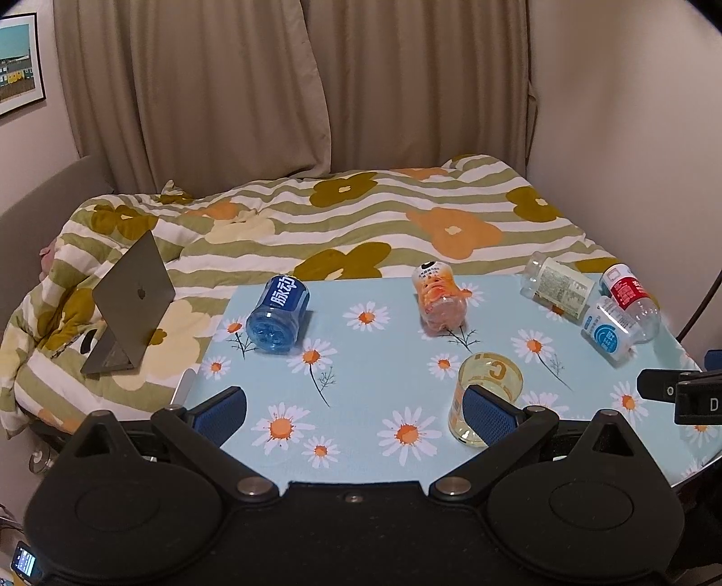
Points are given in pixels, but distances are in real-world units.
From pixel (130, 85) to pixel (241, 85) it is 599 mm.
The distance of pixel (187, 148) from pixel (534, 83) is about 1657 mm.
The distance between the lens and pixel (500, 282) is 497 mm.
